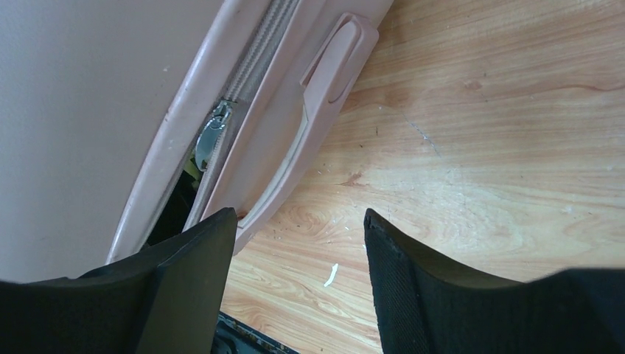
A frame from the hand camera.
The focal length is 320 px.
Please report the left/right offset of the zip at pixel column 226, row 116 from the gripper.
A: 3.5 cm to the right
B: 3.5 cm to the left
B
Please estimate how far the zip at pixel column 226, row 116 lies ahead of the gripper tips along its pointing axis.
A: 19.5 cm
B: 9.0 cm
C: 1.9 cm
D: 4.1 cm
D
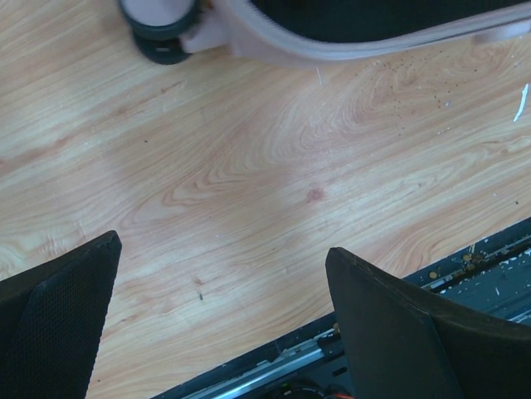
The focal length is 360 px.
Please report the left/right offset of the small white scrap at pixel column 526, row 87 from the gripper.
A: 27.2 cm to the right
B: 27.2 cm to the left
A
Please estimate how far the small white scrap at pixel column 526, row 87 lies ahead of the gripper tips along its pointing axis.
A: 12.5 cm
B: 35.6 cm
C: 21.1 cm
C
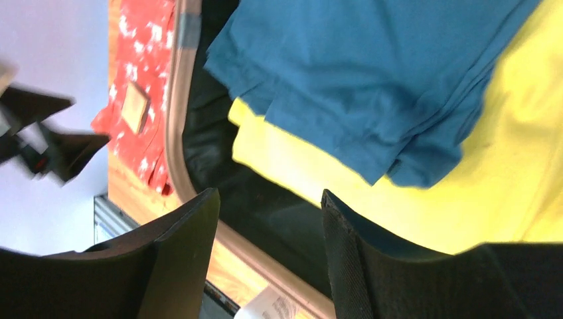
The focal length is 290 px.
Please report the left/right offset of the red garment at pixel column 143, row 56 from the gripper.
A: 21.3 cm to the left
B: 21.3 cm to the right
A
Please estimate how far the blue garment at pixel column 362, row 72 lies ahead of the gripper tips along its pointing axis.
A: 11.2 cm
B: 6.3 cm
A
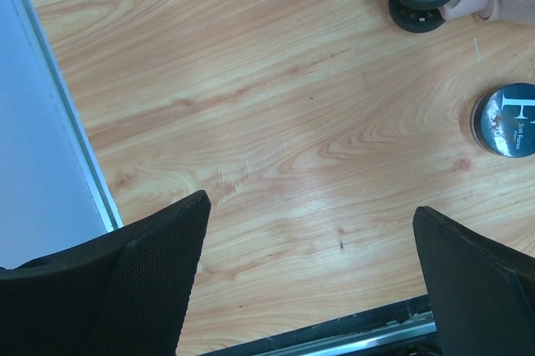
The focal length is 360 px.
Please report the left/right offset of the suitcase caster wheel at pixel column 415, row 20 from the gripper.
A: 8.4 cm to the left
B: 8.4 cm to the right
B
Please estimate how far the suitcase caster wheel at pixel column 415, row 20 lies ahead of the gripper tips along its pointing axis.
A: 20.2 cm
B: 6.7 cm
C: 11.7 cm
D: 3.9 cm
A
